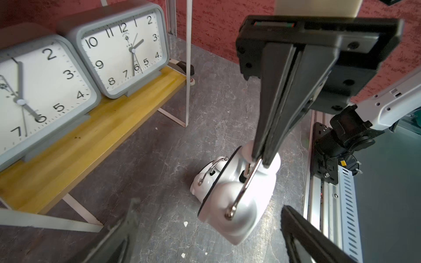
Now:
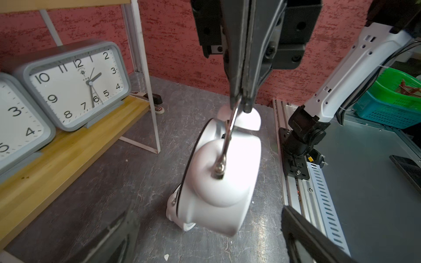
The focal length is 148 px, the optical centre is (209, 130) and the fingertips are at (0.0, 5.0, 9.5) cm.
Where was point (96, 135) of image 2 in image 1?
[135, 105]
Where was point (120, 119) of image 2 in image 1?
[157, 92]
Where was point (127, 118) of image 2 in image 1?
[163, 92]
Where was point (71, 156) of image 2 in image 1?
[114, 123]
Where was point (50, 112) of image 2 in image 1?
[96, 78]
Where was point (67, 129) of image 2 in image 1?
[110, 96]
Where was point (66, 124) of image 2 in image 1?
[110, 91]
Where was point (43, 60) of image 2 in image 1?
[93, 24]
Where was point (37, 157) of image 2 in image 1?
[86, 120]
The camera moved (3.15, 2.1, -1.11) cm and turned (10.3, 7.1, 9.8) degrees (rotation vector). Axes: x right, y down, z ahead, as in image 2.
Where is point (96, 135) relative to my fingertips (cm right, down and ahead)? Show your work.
Same point in image 1: (135, 105)
Lens distortion: small
With the camera's turn undone = (135, 105) rotated by (-10.3, -7.1, -9.8) degrees = (110, 146)
Parallax in x = 110 - 96 = 14 px
Pixels from centre = 110 - 209 = -99 px
Depth = (focal length * move right - pixels from centre * move ahead) / parallax = (148 * 3.15 - (-99) * (-1.11)) / 14 = (466.2 - 109.89) / 14 = 356.31 / 14 = 25.5 cm
Right of the camera ≈ -19.4 cm
Down from the camera ≈ 0.7 cm
Offset = (right, down, depth) - fingertips = (-19.4, 0.7, 25.5) - (0.0, 5.0, 9.5) = (-19.4, -4.3, 16.0) cm
Between the fingers? no
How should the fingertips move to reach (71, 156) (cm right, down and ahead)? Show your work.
Same point in image 1: (114, 123)
Lens distortion: small
With the camera's turn undone = (114, 123) rotated by (-10.3, -7.1, -9.8) degrees = (86, 170)
Parallax in x = 86 - 71 = 15 px
Pixels from centre = 86 - 209 = -123 px
Depth = (focal length * move right - pixels from centre * move ahead) / parallax = (148 * 3.15 - (-123) * (-1.11)) / 15 = (466.2 - 136.53) / 15 = 329.67 / 15 = 22.0 cm
Right of the camera ≈ -20.5 cm
Down from the camera ≈ 3.6 cm
Offset = (right, down, depth) - fingertips = (-20.5, 3.6, 22.0) - (0.0, 5.0, 9.5) = (-20.5, -1.4, 12.5) cm
Between the fingers? no
